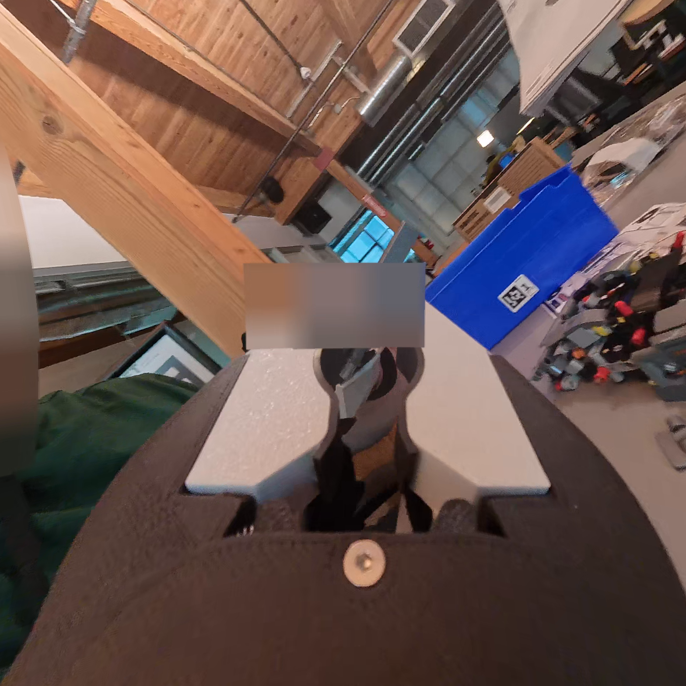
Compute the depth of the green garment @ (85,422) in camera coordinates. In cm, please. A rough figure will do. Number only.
34
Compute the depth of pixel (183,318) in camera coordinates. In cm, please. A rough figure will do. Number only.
419
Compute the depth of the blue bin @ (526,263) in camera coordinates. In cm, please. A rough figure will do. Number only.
41
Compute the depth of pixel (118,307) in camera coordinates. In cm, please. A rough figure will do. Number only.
322
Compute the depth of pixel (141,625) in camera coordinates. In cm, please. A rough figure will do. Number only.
5
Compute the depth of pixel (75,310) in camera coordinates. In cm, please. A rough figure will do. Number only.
269
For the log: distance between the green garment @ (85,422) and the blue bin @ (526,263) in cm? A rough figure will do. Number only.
49
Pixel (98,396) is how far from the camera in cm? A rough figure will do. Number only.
39
